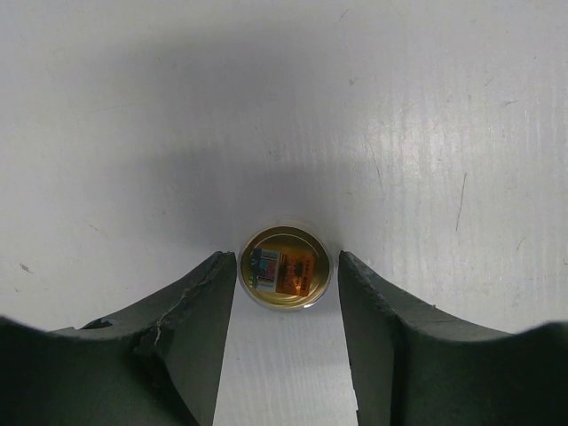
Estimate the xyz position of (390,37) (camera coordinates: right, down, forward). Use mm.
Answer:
(40, -68, 130)

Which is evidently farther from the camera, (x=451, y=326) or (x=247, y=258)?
(x=247, y=258)

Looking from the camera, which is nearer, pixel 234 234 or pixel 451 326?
pixel 451 326

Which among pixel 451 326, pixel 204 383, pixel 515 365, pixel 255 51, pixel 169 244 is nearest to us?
pixel 515 365

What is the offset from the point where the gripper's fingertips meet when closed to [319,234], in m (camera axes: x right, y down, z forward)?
(0.015, -0.010, 0.001)

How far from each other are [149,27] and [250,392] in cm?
17.2

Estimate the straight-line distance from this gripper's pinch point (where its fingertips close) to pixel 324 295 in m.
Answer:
0.027

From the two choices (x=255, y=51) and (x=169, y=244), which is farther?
(x=169, y=244)

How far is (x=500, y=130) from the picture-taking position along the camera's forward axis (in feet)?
0.441

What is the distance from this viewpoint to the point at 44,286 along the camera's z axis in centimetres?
17.0

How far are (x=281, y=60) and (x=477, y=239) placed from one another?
108 mm

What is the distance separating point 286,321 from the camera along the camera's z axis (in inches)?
6.39

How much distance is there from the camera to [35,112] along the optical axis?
150mm

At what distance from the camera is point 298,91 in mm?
138

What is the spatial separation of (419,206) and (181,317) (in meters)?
0.106

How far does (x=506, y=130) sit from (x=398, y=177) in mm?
44

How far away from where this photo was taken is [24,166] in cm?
15.6

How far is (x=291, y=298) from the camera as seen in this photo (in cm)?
14.4

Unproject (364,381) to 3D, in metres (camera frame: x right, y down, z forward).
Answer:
(0.022, 0.045, 0.094)

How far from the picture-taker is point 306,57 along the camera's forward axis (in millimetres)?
135

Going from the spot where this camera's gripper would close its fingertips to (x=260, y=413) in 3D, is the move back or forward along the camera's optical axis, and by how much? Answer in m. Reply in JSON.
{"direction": "forward", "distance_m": 0.026}

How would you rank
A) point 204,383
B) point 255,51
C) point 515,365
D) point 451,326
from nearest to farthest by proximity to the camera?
point 515,365 < point 451,326 < point 204,383 < point 255,51

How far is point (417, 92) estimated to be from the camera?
0.440 ft

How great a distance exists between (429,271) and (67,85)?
0.572ft

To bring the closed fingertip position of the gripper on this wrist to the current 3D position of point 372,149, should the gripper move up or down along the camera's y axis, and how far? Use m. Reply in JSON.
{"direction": "up", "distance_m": 0.045}

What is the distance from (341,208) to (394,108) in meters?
0.045

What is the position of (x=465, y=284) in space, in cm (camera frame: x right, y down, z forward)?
(7.9, 3.0, 15.0)
